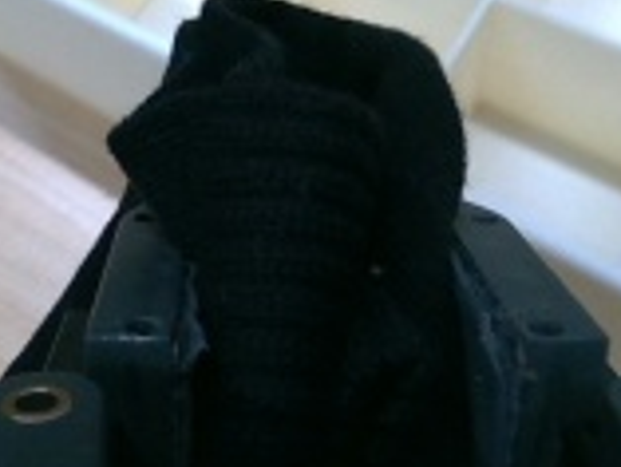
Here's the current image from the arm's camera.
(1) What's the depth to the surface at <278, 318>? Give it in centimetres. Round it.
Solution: approx. 8 centimetres
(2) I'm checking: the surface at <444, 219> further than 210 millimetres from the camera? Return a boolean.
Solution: false
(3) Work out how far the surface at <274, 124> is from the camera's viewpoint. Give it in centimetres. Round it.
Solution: approx. 8 centimetres
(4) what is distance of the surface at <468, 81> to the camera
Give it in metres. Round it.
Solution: approx. 0.23 metres
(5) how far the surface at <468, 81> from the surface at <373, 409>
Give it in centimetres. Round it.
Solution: approx. 16 centimetres
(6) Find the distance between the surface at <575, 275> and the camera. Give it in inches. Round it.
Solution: approx. 6 inches
